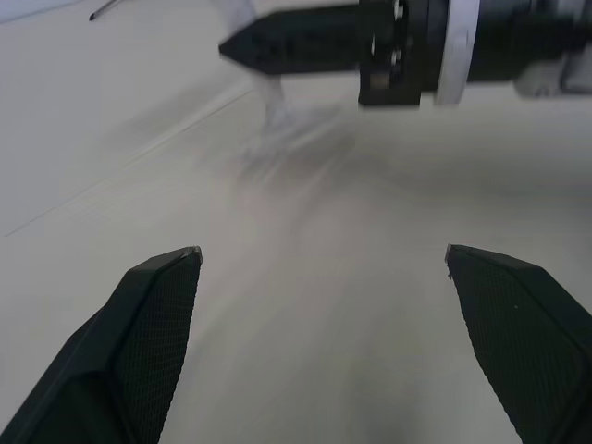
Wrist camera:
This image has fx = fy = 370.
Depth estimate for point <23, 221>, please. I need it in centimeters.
The camera is 23.6 cm from point <23, 221>.
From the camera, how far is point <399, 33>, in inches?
The depth is 5.6 in.
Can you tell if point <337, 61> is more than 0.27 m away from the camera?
Nope
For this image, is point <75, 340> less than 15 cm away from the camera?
Yep
